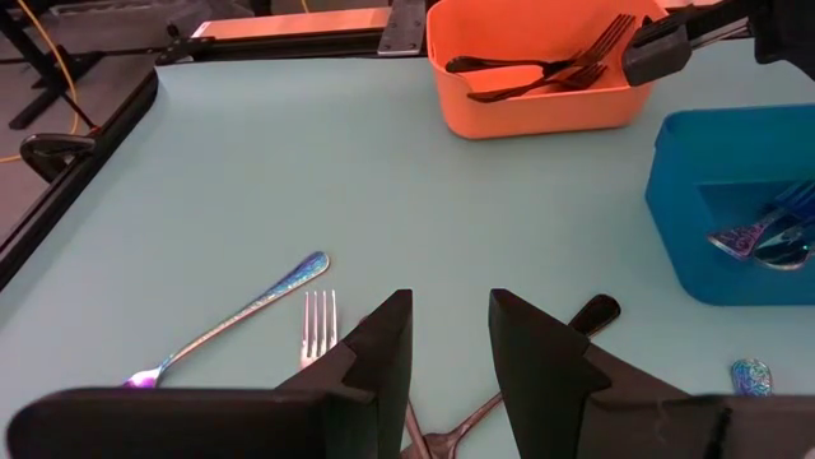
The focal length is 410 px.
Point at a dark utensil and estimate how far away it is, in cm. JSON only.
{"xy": [599, 313], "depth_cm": 26.7}
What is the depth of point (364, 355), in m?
0.068
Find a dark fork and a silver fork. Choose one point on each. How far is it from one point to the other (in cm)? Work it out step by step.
Dark fork: at (587, 75), depth ≈ 42.1 cm
Silver fork: at (318, 323), depth ≈ 28.7 cm
Offset in the image plane ≈ 33.3 cm
Depth offset = 42.1 - 28.7 = 13.4 cm
Total distance = sqrt(offset in the image plane^2 + depth offset^2) = sqrt(33.3^2 + 13.4^2) = 35.9 cm
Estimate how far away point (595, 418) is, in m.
0.056
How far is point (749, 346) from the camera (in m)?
0.247
